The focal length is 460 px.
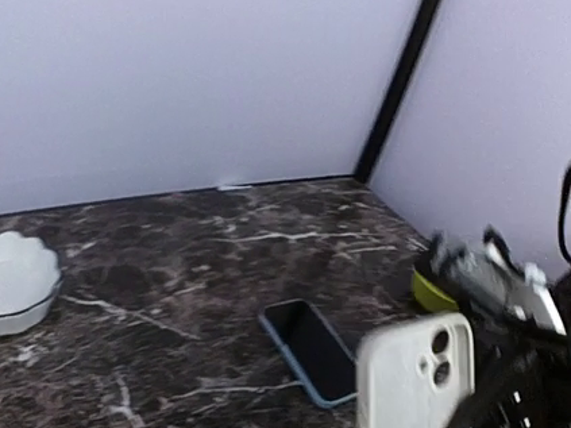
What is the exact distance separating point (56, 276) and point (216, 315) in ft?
0.636

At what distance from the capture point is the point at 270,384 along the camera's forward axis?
47.6cm

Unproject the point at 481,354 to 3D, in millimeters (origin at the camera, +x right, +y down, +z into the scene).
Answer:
(117, 81, 250)

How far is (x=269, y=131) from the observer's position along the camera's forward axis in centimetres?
81.9

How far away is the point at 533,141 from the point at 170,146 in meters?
0.622

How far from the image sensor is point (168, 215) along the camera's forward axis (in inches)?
26.71

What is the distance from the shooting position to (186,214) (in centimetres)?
69.6

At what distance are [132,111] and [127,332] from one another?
1.071ft

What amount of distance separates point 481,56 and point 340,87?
28.1cm

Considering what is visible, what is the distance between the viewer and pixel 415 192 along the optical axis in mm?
958

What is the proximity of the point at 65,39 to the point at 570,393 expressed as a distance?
2.034ft

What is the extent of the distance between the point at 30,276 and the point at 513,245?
78.2 cm

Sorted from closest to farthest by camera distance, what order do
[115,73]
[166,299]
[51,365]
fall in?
[51,365], [166,299], [115,73]

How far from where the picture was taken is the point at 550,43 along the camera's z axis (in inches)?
27.01

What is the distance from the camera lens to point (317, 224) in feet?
2.563

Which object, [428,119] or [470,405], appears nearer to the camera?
[470,405]

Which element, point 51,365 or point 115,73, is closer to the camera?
point 51,365

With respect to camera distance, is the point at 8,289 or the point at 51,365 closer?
the point at 51,365

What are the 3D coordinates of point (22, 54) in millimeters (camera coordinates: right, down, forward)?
(-324, -204, 491)

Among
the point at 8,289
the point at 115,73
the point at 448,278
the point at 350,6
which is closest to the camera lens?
the point at 448,278

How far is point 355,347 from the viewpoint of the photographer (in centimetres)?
56.1

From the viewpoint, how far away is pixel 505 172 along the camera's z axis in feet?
2.597

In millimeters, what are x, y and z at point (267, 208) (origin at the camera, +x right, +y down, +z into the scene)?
(-29, -9, 777)
